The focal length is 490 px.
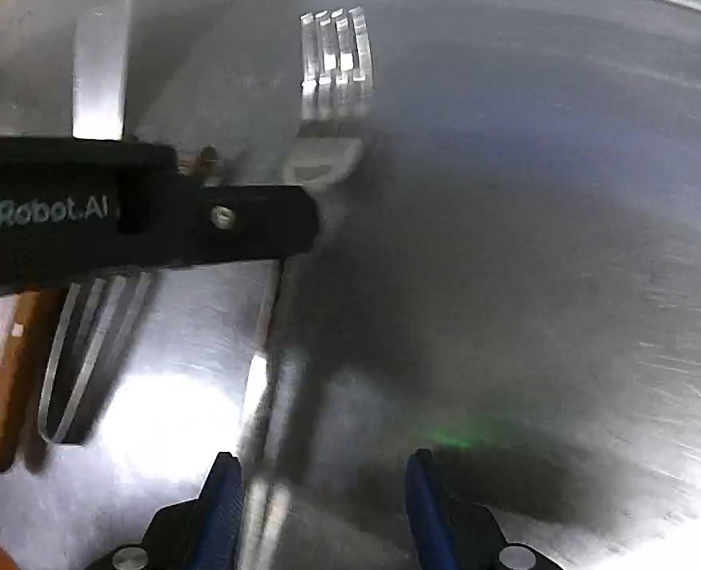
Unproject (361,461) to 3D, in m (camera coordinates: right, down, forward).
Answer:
(0.004, 0.053, 0.140)

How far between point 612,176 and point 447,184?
54 millimetres

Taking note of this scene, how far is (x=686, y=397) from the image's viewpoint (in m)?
0.112

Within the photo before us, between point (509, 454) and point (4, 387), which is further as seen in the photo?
point (4, 387)

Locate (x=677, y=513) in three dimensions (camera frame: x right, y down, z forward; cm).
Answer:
(9.4, 6.0, 10.4)

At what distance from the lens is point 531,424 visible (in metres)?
0.127

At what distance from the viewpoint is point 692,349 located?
0.373 ft

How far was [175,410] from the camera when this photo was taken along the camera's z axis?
168 millimetres

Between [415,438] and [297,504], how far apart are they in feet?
0.143

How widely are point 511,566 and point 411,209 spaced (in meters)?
0.112

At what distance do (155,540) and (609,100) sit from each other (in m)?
0.176

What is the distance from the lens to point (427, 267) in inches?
5.91

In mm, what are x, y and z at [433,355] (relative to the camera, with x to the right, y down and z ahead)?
(25, 20, 142)

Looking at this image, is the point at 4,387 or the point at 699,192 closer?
the point at 699,192

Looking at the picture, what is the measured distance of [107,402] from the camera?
0.597 ft

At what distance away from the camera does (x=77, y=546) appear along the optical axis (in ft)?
0.558

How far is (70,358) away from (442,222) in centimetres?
16.6

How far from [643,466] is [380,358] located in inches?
3.36

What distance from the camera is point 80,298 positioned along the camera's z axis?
0.192 m

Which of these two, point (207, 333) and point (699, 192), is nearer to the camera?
point (699, 192)

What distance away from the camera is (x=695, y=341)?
0.114 m
